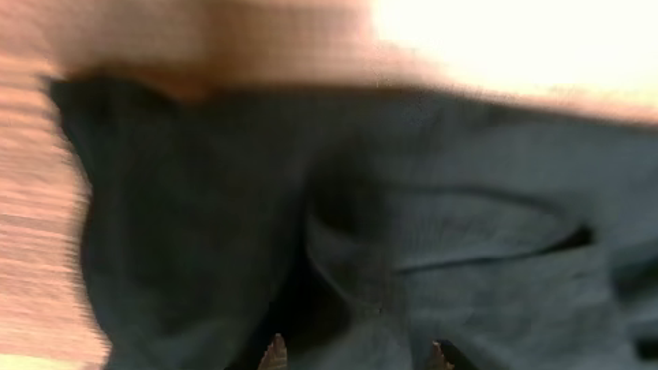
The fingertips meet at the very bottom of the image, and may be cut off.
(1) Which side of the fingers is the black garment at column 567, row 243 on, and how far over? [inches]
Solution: right by 4
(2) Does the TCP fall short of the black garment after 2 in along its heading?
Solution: Yes
